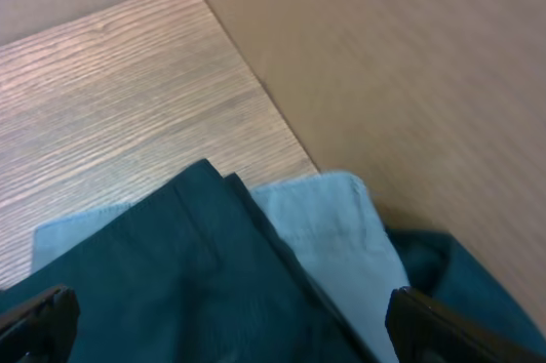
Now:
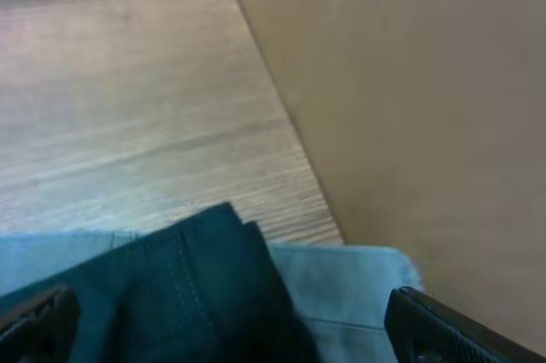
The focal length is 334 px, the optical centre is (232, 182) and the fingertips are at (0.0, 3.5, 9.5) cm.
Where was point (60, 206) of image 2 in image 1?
[87, 197]
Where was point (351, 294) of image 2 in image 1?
[316, 212]
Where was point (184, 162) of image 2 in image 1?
[178, 142]
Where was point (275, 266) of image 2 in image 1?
[258, 205]
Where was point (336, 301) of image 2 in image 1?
[305, 220]
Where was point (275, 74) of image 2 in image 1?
[243, 51]
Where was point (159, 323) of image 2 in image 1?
[174, 257]
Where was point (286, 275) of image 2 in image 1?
[267, 209]
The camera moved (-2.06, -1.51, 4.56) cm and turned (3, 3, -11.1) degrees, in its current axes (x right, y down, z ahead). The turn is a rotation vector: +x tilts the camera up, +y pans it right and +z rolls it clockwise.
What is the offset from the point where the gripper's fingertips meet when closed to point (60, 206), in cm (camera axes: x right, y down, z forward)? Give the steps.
Same point in image 1: (87, 197)
Lens distortion: small
With the camera's turn undone = (87, 197) rotated by (-3, -3, 11.1) degrees = (64, 184)
Disparity in y = 184 − 206 = -22 px
Pixels from centre = 184 − 182 = 2 px
Depth = (focal length × move down − pixels from centre × move ahead) / disparity = (334 × (-1.51) − 2 × 4.56) / (-22) = (-504.34 − 9.12) / (-22) = -513.46 / (-22) = 23.3 cm
Right of the camera = (x − centre x) × depth / focal length = (60 − 232) × 23.3 / 334 = -12.0 cm
Down from the camera = (y − centre y) × depth / focal length = (206 − 182) × 23.3 / 334 = 1.7 cm
Offset = (right, down, depth) − fingertips = (-12.0, 1.7, 23.3) − (0.0, 3.5, 9.5) = (-12.0, -1.8, 13.8) cm
Between the fingers? no
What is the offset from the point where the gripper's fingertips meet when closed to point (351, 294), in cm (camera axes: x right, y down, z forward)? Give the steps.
Same point in image 1: (316, 212)
Lens distortion: small
With the camera's turn undone = (316, 212) rotated by (-3, -3, 11.1) degrees = (289, 243)
Disparity in x = 289 − 351 = -62 px
Pixels from centre = 289 − 232 = 57 px
Depth = (focal length × move right − pixels from centre × move ahead) / disparity = (334 × (-2.06) − 57 × 4.56) / (-62) = (-688.04 − 259.92) / (-62) = -947.96 / (-62) = 15.3 cm
Right of the camera = (x − centre x) × depth / focal length = (351 − 232) × 15.3 / 334 = 5.5 cm
Down from the camera = (y − centre y) × depth / focal length = (294 − 182) × 15.3 / 334 = 5.1 cm
Offset = (right, down, depth) − fingertips = (5.5, 5.1, 15.3) − (0.0, 3.5, 9.5) = (5.5, 1.6, 5.8) cm
Between the fingers? no
